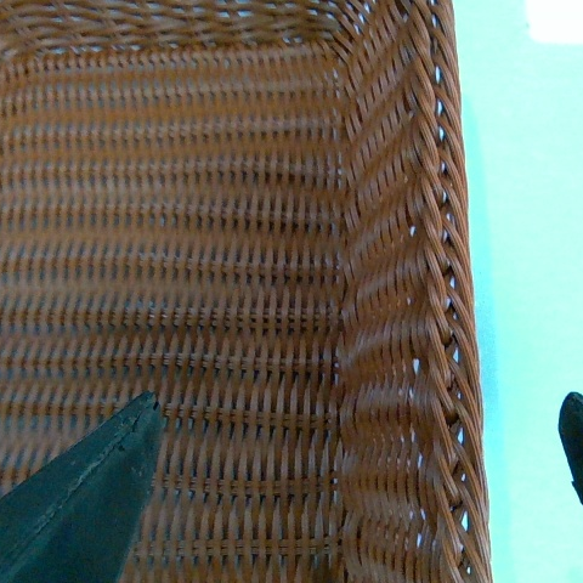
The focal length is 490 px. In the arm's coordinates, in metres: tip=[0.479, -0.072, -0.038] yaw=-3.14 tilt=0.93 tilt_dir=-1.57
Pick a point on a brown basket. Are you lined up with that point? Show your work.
Brown basket: at (202, 205)
Spot straight below the gripper: (338, 451)
Offset right in the image ≈ -0.061 m
Offset up in the image ≈ 0.103 m
Image right, in the arm's axes = (cos(yaw), sin(yaw)) = (cos(-3.14), sin(-3.14)) = (-1.000, -0.002)
Image up, in the arm's axes = (-sin(yaw), cos(yaw)) = (0.002, -1.000)
Move = offset right × image right + offset up × image up = -0.061 × (-1.000, -0.002) + 0.103 × (0.002, -1.000) = (0.061, -0.103) m
Goal = tip + move = (0.479, -0.072) + (0.061, -0.103) = (0.540, -0.175) m
Distance to move = √(0.061² + (-0.103)²) = 0.120 m
Lined up (within 0.02 m)? 0.120 ≥ 0.02, so no
